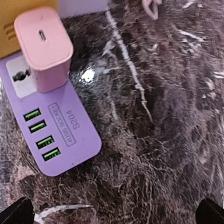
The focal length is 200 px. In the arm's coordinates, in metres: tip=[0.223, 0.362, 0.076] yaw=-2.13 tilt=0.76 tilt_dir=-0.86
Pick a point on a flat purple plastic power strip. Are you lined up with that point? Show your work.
Flat purple plastic power strip: at (66, 141)
Spot straight below the gripper: (94, 194)
Error right in the image ≈ -0.025 m
Error up in the image ≈ 0.041 m
Image right, in the arm's axes = (cos(yaw), sin(yaw)) = (cos(-2.13), sin(-2.13)) = (-0.531, -0.848)
Image up, in the arm's axes = (-sin(yaw), cos(yaw)) = (0.848, -0.531)
Move = error right × image right + error up × image up = -0.025 × (-0.531, -0.848) + 0.041 × (0.848, -0.531) = (0.048, -0.001) m
New position = tip + move = (0.223, 0.362) + (0.048, -0.001) = (0.271, 0.361) m
Distance to move = √(0.048² + (-0.001)²) = 0.048 m
Lined up (within 0.02 m)? 0.048 ≥ 0.02, so no
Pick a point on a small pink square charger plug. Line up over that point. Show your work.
Small pink square charger plug: at (43, 46)
Spot straight below the gripper: (94, 194)
Error right in the image ≈ -0.043 m
Error up in the image ≈ 0.088 m
Image right, in the arm's axes = (cos(yaw), sin(yaw)) = (cos(-2.13), sin(-2.13)) = (-0.531, -0.848)
Image up, in the arm's axes = (-sin(yaw), cos(yaw)) = (0.848, -0.531)
Move = error right × image right + error up × image up = -0.043 × (-0.531, -0.848) + 0.088 × (0.848, -0.531) = (0.097, -0.010) m
New position = tip + move = (0.223, 0.362) + (0.097, -0.010) = (0.320, 0.352) m
Distance to move = √(0.097² + (-0.010)²) = 0.098 m
Lined up to begin with (within 0.02 m)? 0.098 ≥ 0.02, so no
